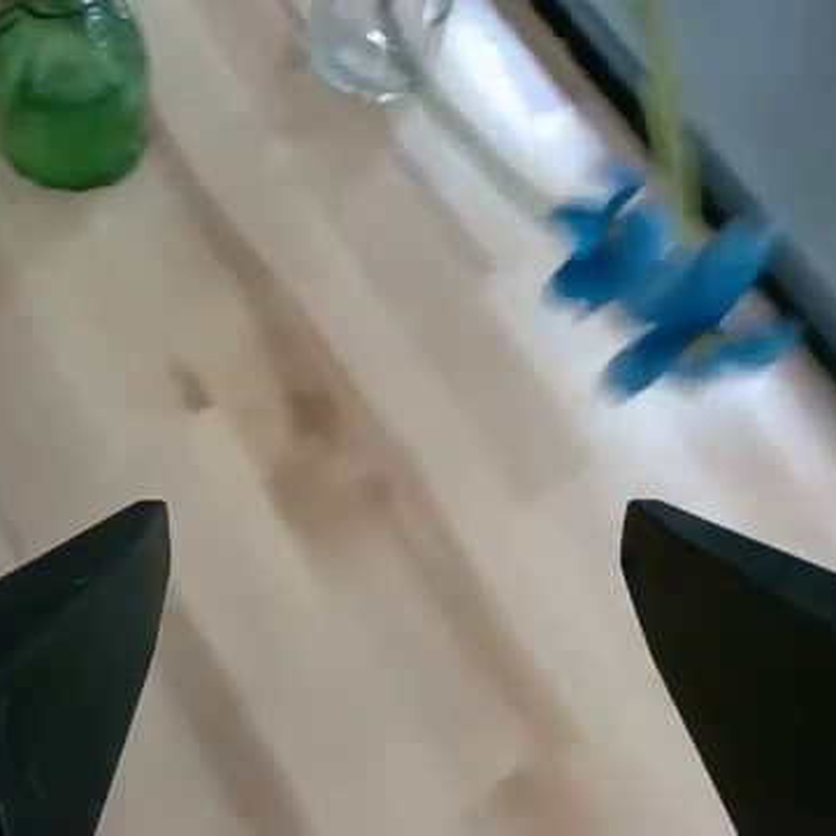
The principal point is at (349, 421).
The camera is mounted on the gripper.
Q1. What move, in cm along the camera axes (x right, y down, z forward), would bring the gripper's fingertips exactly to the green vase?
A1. [-11.1, -14.6, 16.0]

